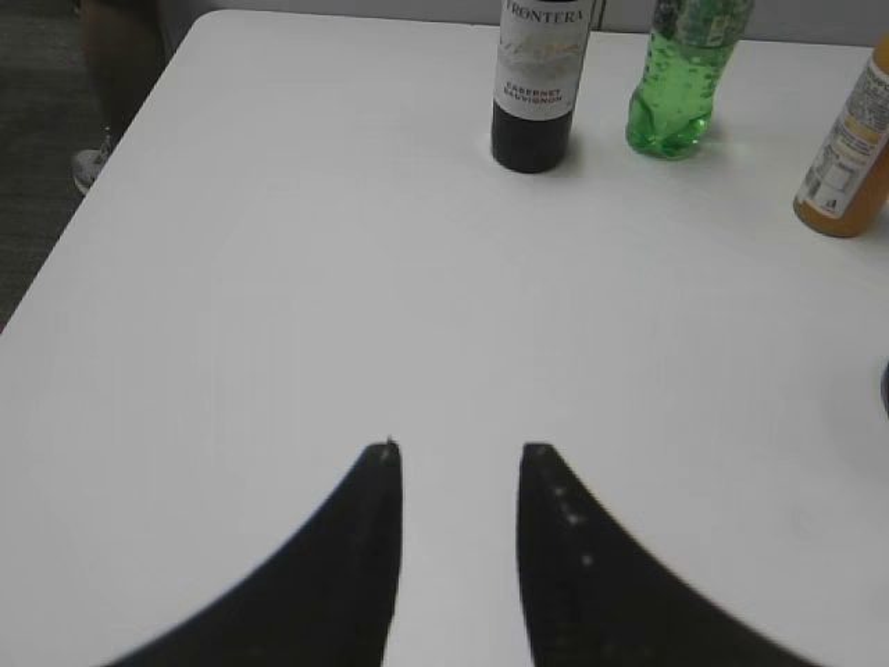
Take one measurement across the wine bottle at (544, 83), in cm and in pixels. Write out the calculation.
Actual size ≈ 5.7 cm
Endpoints: (496, 77), (576, 88)
Size in pixels = sqrt((576 - 496)^2 + (88 - 77)^2) = 81 px
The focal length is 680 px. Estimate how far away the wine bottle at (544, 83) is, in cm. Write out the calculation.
Distance = focal length * actual size / size in pixels = 680 * 5.7 / 81 = 47.9 cm
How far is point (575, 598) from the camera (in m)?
0.07
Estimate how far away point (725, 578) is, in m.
0.33
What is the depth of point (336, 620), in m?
0.07
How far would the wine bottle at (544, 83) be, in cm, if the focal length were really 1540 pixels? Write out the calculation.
Distance = focal length * actual size / size in pixels = 1540 * 5.7 / 81 = 108.4 cm
